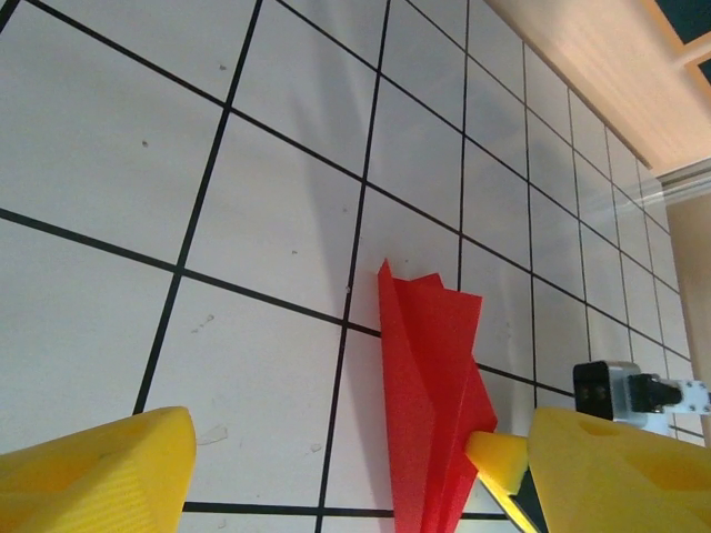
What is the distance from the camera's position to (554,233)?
1.477ft

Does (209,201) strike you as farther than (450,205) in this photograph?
No

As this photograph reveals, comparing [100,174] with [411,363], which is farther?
[411,363]

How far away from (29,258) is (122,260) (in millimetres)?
34

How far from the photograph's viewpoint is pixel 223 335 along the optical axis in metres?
0.215

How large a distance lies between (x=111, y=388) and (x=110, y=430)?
0.118 metres

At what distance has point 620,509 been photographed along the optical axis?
64 millimetres

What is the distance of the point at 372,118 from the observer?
0.320 metres

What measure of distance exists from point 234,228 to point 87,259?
71mm

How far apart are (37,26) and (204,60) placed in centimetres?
7.7

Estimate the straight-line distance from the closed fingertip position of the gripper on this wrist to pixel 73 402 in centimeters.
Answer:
13.8

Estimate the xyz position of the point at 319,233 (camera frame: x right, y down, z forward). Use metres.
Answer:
(-0.021, -0.021, 0.266)

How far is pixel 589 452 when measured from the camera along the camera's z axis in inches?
2.83

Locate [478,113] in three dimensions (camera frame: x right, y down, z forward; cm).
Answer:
(11.8, -14.7, 41.4)

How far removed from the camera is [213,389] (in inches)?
8.12

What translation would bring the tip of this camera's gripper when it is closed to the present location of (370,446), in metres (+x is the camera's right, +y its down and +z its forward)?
(0.008, 0.068, 0.159)

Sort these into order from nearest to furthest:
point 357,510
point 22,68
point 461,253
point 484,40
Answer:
point 22,68
point 357,510
point 461,253
point 484,40

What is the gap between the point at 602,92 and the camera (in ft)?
1.987

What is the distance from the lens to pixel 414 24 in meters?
0.382

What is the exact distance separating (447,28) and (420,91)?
102 mm

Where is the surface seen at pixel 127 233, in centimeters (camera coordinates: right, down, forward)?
(-10.3, -1.6, 19.9)

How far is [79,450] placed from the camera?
72 mm

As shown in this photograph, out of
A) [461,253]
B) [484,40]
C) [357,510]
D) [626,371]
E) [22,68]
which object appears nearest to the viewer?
[22,68]

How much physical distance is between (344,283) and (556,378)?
0.238 m

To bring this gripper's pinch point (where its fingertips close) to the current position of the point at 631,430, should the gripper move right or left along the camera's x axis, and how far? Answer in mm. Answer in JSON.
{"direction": "right", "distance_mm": 49}

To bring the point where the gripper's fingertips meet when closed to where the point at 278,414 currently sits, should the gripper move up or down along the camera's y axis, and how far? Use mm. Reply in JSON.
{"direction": "down", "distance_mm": 40}

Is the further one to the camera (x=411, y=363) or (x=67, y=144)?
(x=411, y=363)
